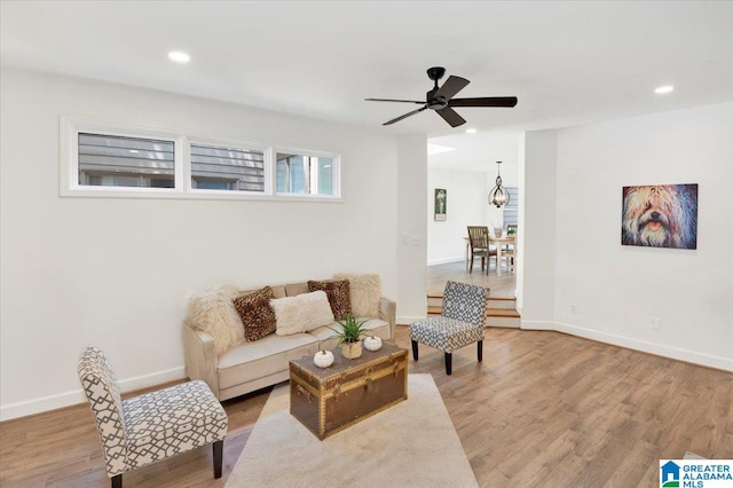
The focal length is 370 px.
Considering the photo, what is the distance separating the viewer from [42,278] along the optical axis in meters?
3.09

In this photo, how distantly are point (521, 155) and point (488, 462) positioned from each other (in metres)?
4.37

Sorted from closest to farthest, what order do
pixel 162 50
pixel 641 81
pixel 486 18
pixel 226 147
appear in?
1. pixel 486 18
2. pixel 162 50
3. pixel 641 81
4. pixel 226 147

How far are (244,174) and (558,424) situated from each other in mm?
3835

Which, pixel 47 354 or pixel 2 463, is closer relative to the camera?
pixel 2 463

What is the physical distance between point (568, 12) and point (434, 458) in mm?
2872

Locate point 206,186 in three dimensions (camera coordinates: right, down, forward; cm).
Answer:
(-170, -61, 398)

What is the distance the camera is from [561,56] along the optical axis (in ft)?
9.07

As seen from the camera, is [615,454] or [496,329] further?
[496,329]

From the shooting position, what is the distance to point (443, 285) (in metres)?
6.93

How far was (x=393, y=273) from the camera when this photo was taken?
543cm

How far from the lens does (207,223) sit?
3842mm

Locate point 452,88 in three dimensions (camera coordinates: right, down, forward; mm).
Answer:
(597, -1071, 2588)

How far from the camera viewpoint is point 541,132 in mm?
5141

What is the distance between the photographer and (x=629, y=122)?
4480 mm

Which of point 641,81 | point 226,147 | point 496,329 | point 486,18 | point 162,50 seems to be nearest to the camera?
point 486,18

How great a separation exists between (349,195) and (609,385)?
3512mm

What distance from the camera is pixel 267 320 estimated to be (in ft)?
12.0

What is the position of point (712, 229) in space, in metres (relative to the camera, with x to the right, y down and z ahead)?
(3.67, -0.15, 3.97)

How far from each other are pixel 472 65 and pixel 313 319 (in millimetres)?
2737

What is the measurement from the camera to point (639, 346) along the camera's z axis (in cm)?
449

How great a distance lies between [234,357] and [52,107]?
2563 millimetres

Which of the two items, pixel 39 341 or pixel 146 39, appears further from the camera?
pixel 39 341
